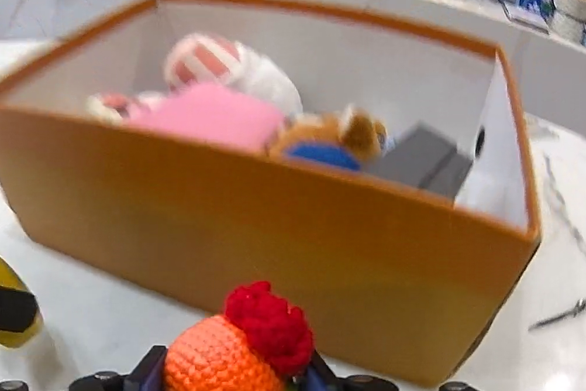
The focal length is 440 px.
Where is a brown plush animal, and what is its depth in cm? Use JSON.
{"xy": [357, 132], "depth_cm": 21.8}
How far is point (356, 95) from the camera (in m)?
0.334
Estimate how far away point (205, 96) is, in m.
0.295
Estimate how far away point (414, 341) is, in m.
0.188
